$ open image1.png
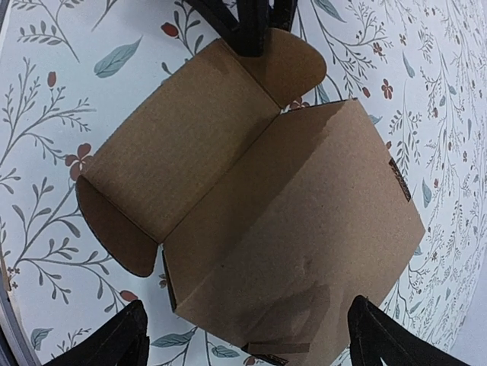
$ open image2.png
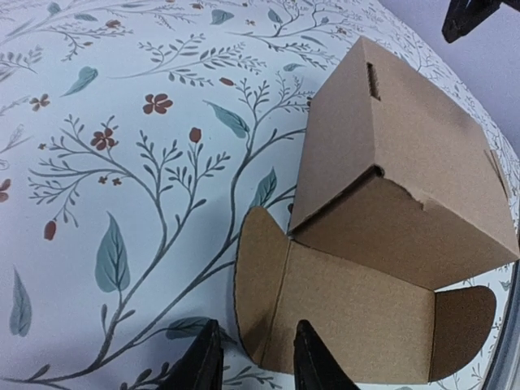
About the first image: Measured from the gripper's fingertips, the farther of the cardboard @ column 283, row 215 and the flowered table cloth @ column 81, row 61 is the flowered table cloth.
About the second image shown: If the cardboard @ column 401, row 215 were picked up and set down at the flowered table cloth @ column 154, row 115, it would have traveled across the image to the left.
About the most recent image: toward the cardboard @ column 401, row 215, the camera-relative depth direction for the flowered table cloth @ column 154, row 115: closer
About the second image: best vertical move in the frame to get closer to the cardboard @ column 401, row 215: up
